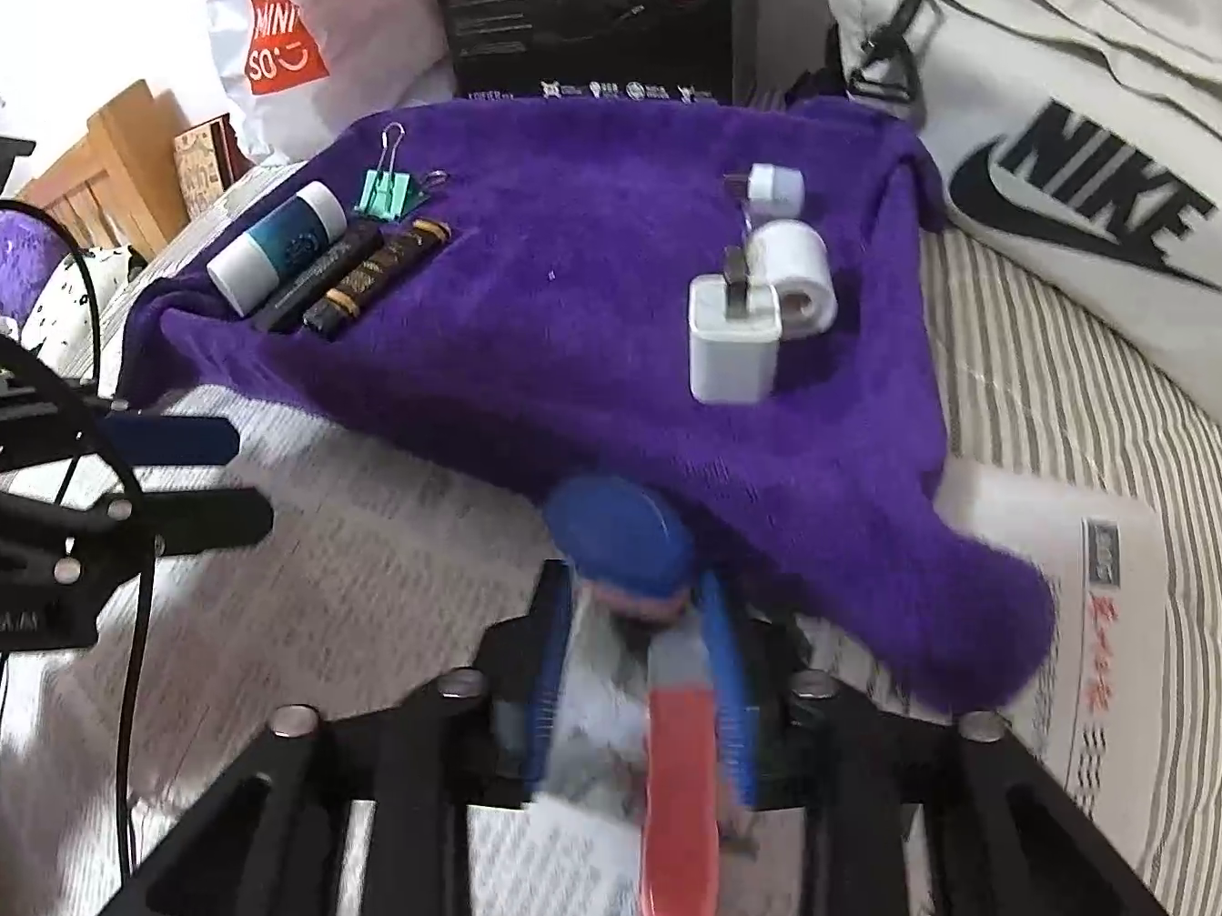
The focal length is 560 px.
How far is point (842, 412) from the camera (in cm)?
16.4
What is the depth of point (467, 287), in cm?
21.9
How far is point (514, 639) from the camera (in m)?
0.091
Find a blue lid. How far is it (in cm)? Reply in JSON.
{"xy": [613, 528], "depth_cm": 12.0}
